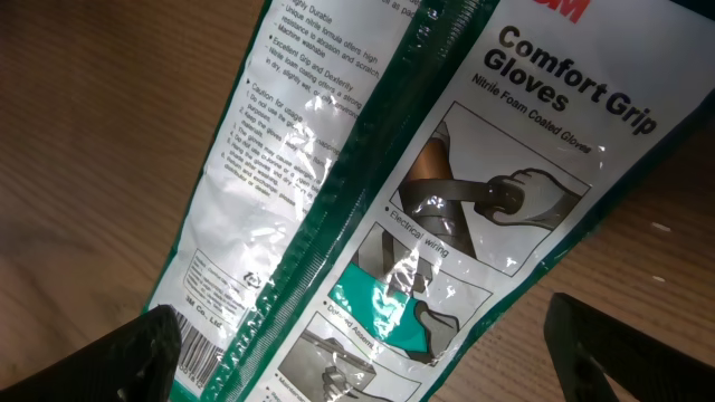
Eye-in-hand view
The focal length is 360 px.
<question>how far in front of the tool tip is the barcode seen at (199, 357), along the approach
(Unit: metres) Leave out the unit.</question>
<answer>0.058</answer>
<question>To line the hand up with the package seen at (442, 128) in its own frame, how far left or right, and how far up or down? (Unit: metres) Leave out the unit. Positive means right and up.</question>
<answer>0.028, 0.044</answer>
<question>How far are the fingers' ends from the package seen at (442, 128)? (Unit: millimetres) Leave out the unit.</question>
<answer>66</answer>
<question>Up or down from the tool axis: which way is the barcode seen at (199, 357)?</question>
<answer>down</answer>
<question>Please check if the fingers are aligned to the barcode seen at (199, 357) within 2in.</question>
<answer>No</answer>
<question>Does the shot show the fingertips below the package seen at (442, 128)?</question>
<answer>Yes</answer>
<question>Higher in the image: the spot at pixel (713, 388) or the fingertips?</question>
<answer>The fingertips</answer>
